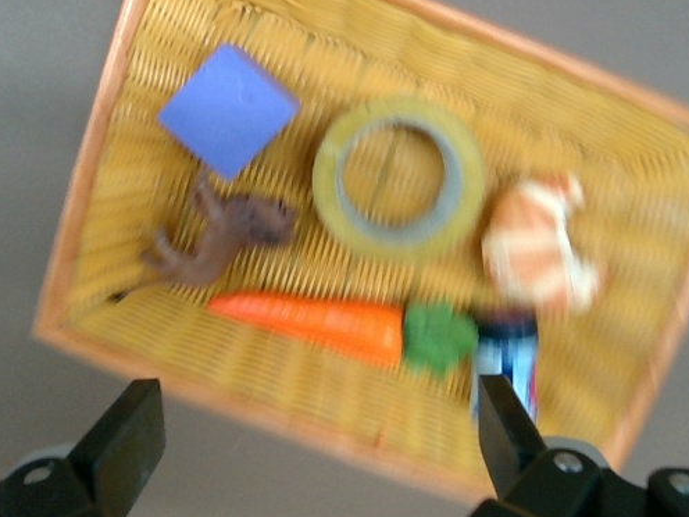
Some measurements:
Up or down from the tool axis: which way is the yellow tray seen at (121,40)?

up

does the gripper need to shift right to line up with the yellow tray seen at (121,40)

no

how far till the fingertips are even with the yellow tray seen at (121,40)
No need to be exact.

16 centimeters

